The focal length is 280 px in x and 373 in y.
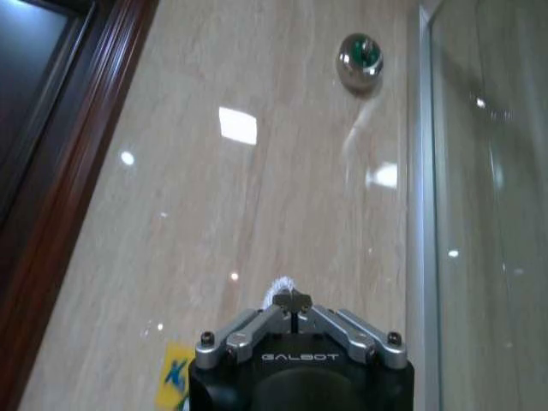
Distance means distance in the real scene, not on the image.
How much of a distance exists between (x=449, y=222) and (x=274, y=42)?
0.37 m

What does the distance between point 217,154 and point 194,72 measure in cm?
12.3

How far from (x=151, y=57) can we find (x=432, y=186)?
48.7cm

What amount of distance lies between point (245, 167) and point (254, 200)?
4.5 centimetres

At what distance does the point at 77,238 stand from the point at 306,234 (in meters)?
0.32

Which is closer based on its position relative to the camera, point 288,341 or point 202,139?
point 288,341

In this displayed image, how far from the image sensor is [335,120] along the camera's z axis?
1.575 ft

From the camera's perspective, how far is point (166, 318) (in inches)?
14.46

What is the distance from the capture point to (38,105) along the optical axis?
0.48 metres

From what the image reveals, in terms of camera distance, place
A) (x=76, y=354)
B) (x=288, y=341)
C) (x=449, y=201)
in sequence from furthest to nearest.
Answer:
(x=449, y=201)
(x=76, y=354)
(x=288, y=341)

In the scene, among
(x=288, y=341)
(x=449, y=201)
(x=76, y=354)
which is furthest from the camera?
(x=449, y=201)

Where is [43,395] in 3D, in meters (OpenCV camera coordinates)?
(-0.280, 0.166, 0.331)

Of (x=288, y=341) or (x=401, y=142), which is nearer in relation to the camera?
(x=288, y=341)

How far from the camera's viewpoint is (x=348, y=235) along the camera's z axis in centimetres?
43.0

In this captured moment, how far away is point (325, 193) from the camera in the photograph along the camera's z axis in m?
0.44

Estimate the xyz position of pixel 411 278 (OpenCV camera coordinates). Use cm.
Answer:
(20.4, 7.6, 41.4)

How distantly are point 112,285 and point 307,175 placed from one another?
1.002 feet

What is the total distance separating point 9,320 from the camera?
333 mm

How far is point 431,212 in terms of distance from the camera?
423 mm

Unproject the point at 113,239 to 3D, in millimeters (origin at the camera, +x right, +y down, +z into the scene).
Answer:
(-226, 29, 384)

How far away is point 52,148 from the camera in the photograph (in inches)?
18.00

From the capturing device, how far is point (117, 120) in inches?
16.71

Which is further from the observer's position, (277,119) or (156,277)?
(277,119)
